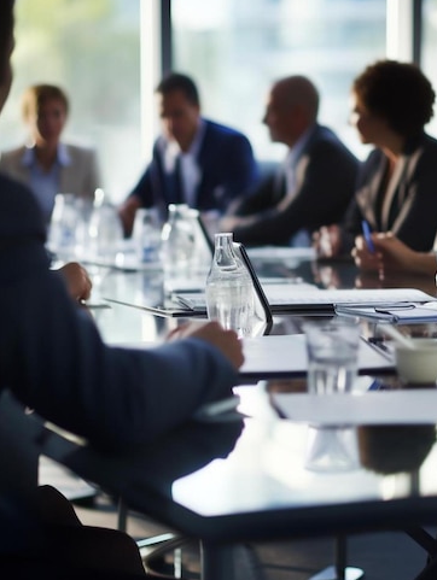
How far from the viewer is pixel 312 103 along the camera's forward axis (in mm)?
5465

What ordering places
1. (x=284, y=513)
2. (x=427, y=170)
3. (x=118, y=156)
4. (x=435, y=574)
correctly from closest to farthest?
(x=284, y=513), (x=435, y=574), (x=427, y=170), (x=118, y=156)

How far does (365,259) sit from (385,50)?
3867mm

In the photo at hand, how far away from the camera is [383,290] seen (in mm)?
2601

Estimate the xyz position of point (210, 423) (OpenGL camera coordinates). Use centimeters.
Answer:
(-1, -17, -133)

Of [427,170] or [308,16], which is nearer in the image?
[427,170]

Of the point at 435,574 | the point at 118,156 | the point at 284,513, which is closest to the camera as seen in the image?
the point at 284,513

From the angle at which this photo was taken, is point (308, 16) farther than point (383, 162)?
Yes

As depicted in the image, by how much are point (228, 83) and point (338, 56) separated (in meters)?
0.73

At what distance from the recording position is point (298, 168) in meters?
5.29

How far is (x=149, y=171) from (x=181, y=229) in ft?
8.25

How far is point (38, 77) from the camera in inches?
270

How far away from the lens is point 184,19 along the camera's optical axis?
672cm

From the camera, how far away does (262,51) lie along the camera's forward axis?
6792 millimetres

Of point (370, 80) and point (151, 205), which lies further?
point (151, 205)

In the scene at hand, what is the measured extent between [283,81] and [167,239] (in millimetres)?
2365

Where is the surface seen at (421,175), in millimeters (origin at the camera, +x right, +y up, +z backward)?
(814, 459, -4263)

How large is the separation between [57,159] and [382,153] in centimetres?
223

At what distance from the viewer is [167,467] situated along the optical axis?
1.16 m

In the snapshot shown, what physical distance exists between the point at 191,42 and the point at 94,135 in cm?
86

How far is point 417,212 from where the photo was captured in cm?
418

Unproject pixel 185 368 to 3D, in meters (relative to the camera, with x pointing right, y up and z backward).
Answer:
(-0.04, -0.09, -1.26)

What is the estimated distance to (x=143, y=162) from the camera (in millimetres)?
7058
